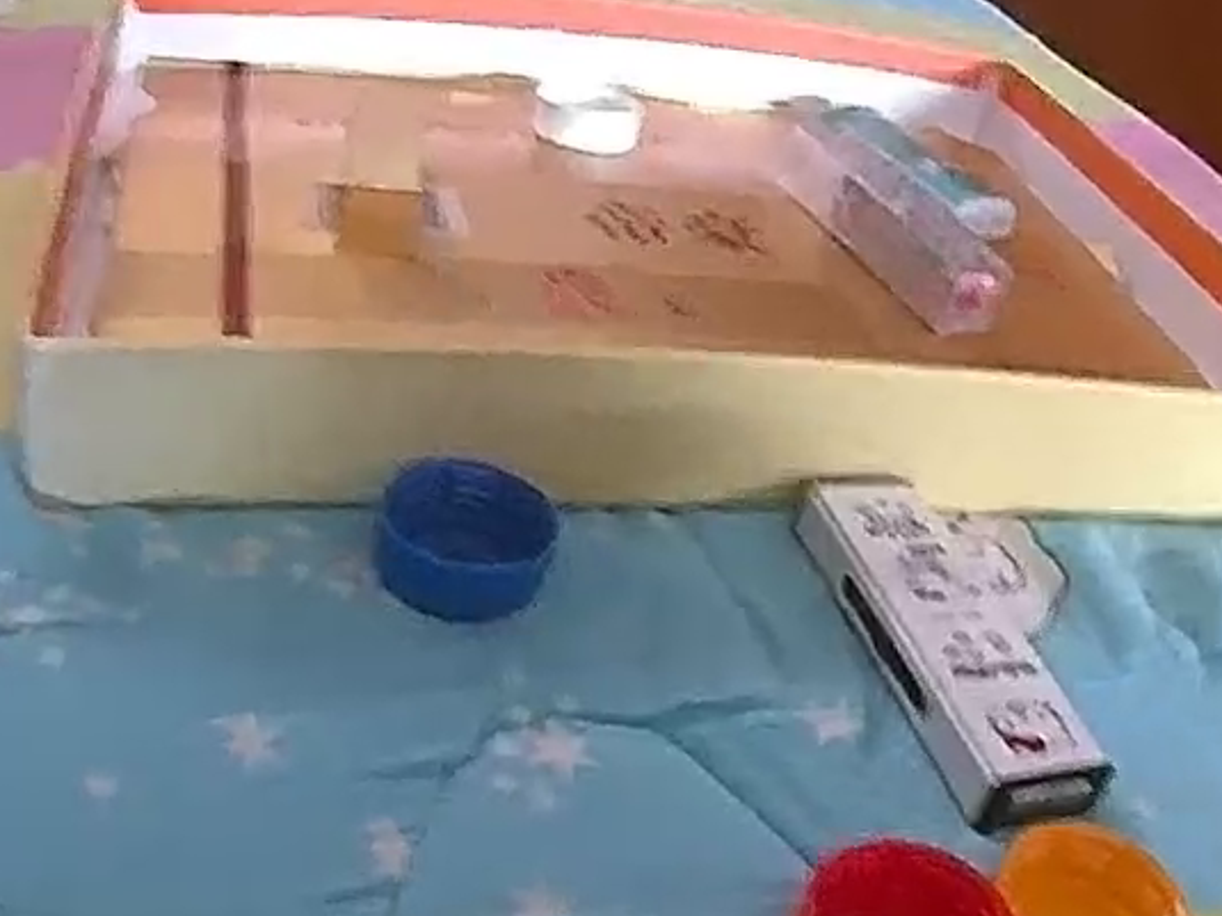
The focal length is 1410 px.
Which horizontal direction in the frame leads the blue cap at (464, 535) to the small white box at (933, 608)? right
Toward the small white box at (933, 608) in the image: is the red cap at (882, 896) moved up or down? up
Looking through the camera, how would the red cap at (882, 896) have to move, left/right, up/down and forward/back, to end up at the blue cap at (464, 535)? 0.063 meters left, 0.054 meters up, 0.048 meters forward
